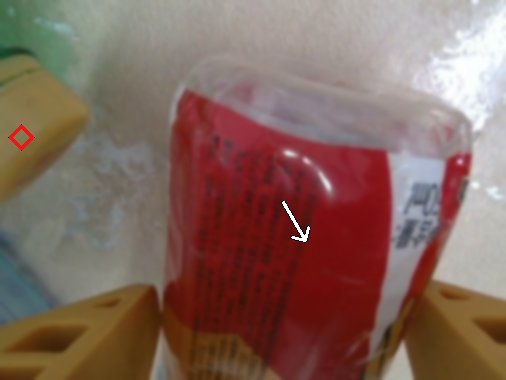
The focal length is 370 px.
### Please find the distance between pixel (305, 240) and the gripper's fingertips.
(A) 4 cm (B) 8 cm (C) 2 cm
A

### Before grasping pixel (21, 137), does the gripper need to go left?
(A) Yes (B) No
A

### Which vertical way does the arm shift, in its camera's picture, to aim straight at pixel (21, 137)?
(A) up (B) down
A

